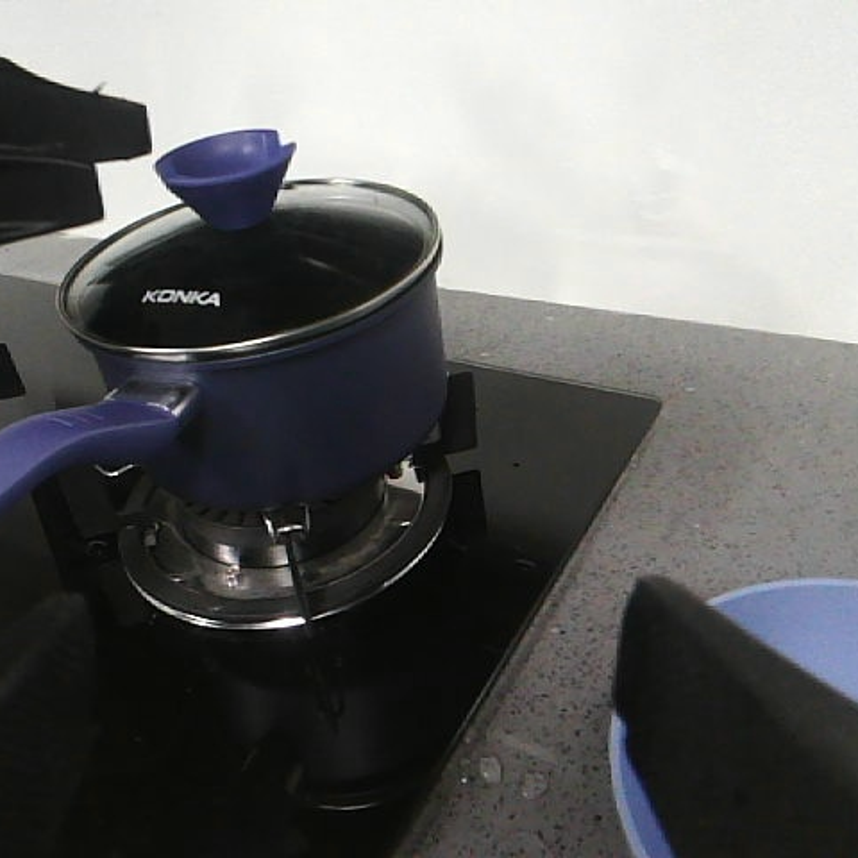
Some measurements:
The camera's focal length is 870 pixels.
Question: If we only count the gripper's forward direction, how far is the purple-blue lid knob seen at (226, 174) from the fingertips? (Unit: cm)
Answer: 31.2 centimeters

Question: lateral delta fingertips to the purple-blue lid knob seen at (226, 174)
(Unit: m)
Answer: 0.058 meters left

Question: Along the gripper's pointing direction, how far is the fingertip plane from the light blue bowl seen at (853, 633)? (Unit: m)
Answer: 0.152 meters

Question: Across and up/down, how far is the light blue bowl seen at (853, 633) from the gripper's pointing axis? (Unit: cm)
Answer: 16.7 centimeters right, then 10.5 centimeters down

